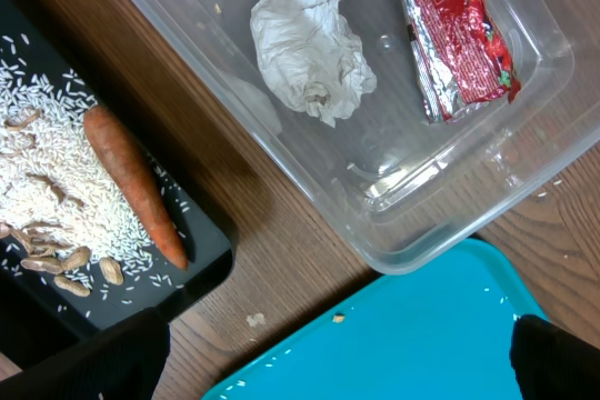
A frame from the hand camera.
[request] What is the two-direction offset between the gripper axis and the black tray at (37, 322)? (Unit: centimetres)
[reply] Move the gripper 24.0 centimetres to the left and 13.8 centimetres down.
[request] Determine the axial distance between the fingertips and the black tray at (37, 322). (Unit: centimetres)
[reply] That'd be 14.0 centimetres.
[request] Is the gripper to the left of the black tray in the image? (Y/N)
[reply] N
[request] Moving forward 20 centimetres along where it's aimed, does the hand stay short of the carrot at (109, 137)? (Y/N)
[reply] N
